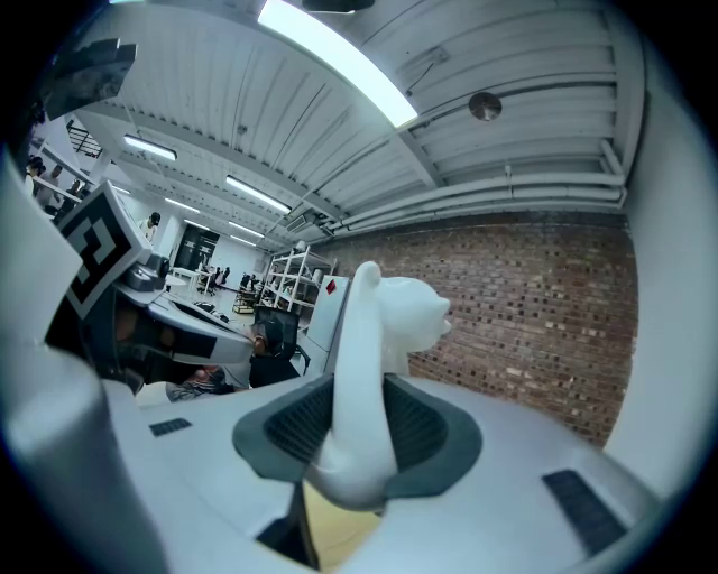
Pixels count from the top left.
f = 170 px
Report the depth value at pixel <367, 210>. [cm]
about 262.3 centimetres
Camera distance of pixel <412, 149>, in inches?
about 47.0 inches
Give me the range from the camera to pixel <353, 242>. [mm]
about 2884 millimetres
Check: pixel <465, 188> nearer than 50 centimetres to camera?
no
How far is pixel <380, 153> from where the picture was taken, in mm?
about 1475 millimetres
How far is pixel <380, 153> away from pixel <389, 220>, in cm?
about 81.7 centimetres
